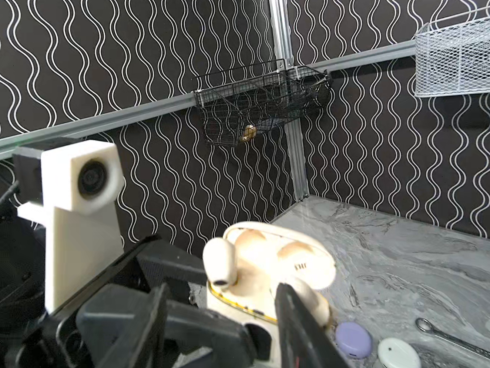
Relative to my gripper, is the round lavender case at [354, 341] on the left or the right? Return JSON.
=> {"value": "right"}
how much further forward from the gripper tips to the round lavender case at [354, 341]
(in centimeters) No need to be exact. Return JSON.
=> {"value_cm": 15}
